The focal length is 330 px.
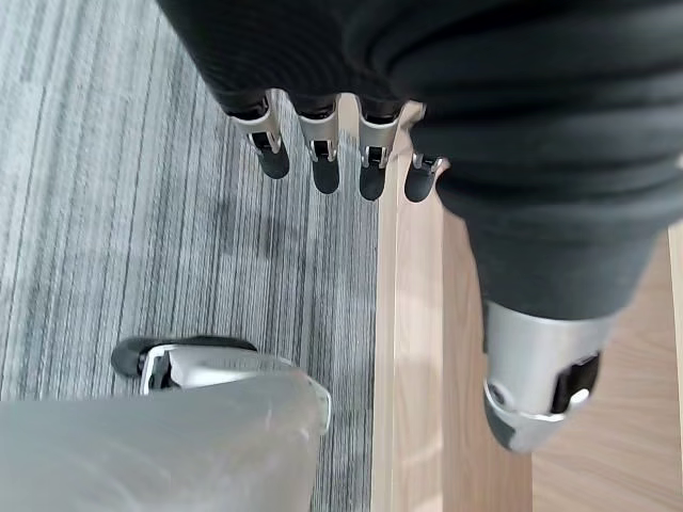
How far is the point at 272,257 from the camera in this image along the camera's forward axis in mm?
555

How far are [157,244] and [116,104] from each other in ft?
0.68

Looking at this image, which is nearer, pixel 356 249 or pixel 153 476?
pixel 153 476

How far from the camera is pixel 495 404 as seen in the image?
84 millimetres

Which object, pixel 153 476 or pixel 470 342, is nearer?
pixel 153 476

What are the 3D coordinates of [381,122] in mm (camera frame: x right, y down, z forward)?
(13, -62, 137)

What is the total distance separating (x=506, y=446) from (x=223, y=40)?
11.8 centimetres

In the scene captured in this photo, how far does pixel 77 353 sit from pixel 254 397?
15.68 inches

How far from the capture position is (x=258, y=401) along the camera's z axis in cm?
18.4

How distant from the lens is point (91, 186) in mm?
460

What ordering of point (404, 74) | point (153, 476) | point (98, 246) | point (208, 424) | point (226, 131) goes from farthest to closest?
point (226, 131) > point (98, 246) > point (208, 424) > point (153, 476) > point (404, 74)

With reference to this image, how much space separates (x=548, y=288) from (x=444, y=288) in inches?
22.59

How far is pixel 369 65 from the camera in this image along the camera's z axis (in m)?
0.06

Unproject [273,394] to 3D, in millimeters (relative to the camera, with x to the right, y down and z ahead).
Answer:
(-44, 69, 194)

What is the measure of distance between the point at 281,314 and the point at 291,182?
0.23m

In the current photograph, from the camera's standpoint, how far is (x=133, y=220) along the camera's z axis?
1.565 feet

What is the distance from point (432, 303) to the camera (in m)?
0.60

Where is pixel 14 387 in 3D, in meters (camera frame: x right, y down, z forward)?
(-0.413, 0.140, 0.410)

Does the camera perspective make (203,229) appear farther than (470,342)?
No

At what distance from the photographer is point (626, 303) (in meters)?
0.06

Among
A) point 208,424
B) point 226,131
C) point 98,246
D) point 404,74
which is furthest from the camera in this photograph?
point 226,131

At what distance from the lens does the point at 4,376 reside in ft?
1.34

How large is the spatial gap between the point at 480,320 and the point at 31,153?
2.417ft
